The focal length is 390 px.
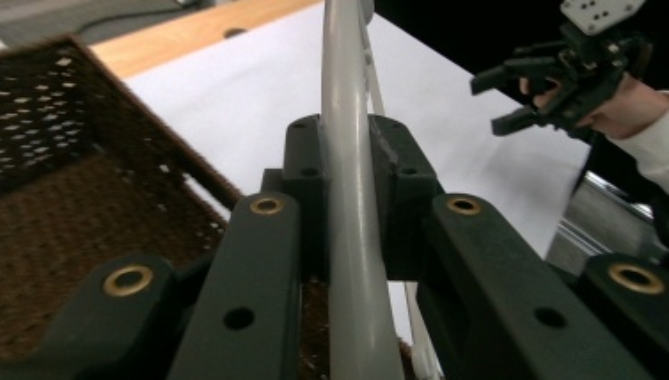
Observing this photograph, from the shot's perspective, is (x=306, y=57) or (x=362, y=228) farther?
(x=306, y=57)

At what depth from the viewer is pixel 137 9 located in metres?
1.658

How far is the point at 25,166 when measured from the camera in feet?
1.103

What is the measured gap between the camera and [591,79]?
381 millimetres

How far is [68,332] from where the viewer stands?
0.052m

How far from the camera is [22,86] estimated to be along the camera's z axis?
0.966 ft

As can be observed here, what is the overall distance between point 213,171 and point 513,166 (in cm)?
43.2

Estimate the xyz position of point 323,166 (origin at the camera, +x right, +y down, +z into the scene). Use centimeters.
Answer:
(-0.3, -0.6, 9.4)

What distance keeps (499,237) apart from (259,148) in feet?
1.262

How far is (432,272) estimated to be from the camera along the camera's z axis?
0.276ft

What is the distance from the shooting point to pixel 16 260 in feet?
0.959

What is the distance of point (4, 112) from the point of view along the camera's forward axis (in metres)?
0.296

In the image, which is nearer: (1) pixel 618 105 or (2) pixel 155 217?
(2) pixel 155 217

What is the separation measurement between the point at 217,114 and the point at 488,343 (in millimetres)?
437

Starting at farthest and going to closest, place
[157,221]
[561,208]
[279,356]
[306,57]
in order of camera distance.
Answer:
[306,57] > [561,208] > [157,221] > [279,356]

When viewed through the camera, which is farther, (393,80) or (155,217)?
(393,80)

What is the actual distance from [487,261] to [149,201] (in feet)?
1.146

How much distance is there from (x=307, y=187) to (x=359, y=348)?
36mm

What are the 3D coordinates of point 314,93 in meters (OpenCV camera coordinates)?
(-0.027, -0.131, 0.519)

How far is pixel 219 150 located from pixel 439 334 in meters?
0.375

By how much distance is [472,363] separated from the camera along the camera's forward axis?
0.063 metres

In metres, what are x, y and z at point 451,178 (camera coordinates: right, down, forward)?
(0.146, -0.015, 0.487)

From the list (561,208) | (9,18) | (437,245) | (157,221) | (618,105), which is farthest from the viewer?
(9,18)
